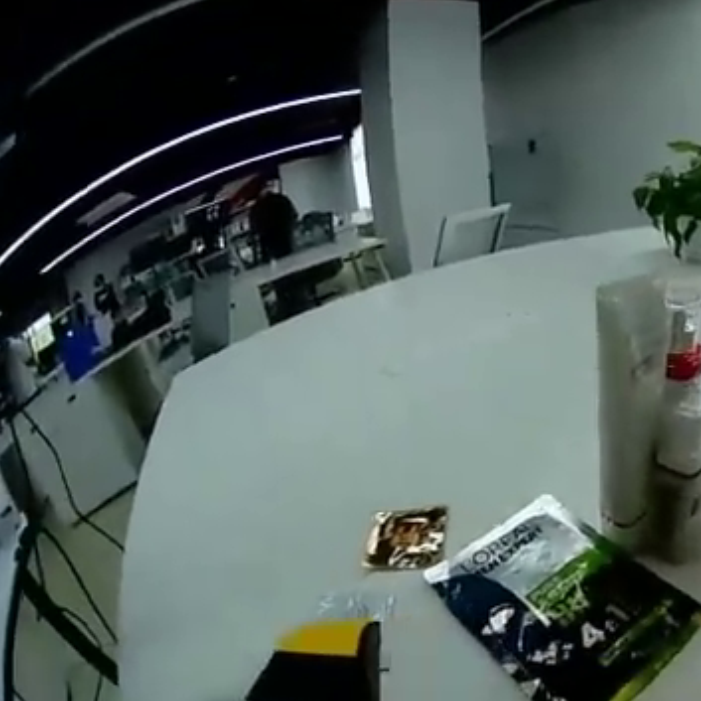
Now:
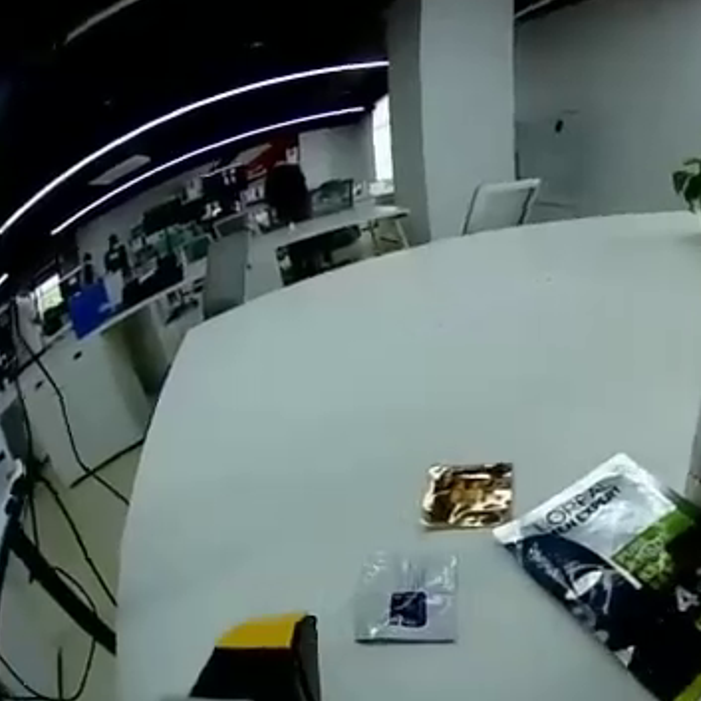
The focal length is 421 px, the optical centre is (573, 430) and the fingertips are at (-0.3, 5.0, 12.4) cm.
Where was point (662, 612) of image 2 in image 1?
[568, 648]
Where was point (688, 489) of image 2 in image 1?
[605, 528]
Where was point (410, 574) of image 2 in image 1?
[354, 612]
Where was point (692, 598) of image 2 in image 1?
[597, 634]
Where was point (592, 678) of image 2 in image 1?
out of view
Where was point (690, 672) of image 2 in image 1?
out of view
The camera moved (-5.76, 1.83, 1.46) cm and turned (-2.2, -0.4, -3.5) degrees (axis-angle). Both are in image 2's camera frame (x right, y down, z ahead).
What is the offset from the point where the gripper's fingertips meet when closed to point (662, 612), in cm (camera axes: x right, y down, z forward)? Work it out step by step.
In image 1: (568, 648)
Lens distortion: too large to triangulate
Depth by eye ≈ 21.5 cm
Right of the camera ≈ 5.0 cm
Down from the camera ≈ 10.2 cm
From the fingertips = (right, down, depth) - fingertips = (5.0, 10.2, 21.5) - (-0.3, 5.0, 12.4) = (5.3, 5.2, 9.1) cm
Would the fingertips close on that exact spot? no
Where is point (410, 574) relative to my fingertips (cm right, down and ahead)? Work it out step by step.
In image 1: (354, 612)
Lens distortion: too large to triangulate
Depth by eye ≈ 23.6 cm
Right of the camera ≈ -10.1 cm
Down from the camera ≈ 9.0 cm
From the fingertips = (right, down, depth) - fingertips = (-10.1, 9.0, 23.6) - (-0.3, 5.0, 12.4) = (-9.8, 4.0, 11.2) cm
Would the fingertips close on that exact spot? no
